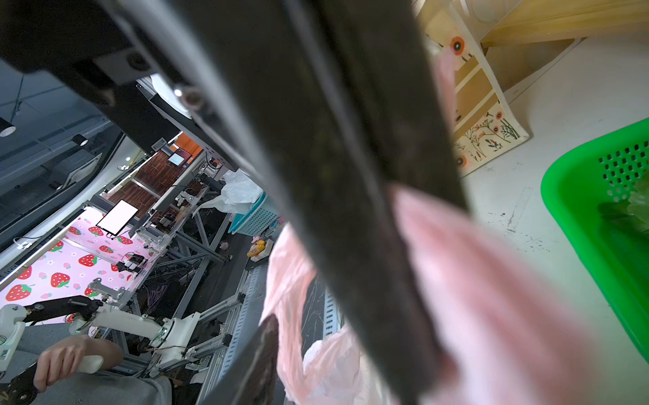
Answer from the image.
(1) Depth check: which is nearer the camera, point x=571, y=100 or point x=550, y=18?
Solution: Point x=550, y=18
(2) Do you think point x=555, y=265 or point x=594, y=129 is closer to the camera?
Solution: Point x=555, y=265
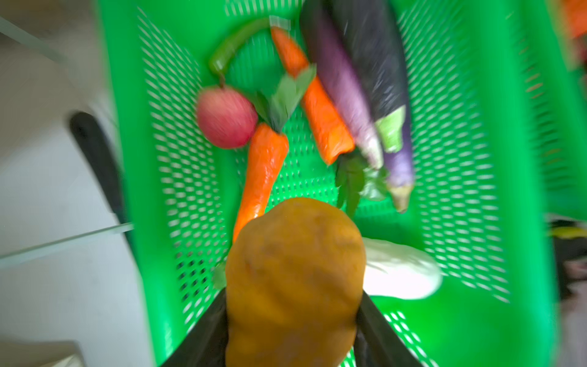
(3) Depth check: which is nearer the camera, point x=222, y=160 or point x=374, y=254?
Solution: Point x=374, y=254
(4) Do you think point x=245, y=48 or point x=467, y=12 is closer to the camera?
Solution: Point x=467, y=12
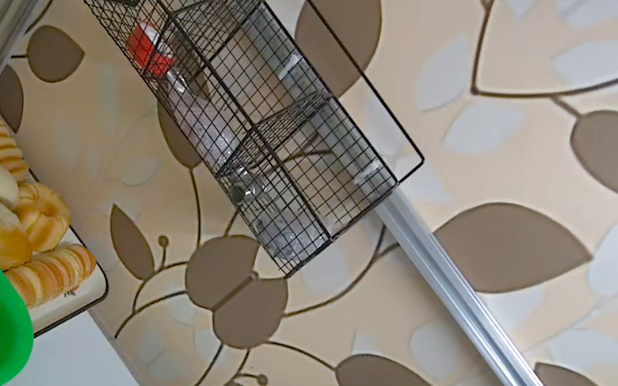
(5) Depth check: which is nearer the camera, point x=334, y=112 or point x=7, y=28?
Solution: Point x=334, y=112
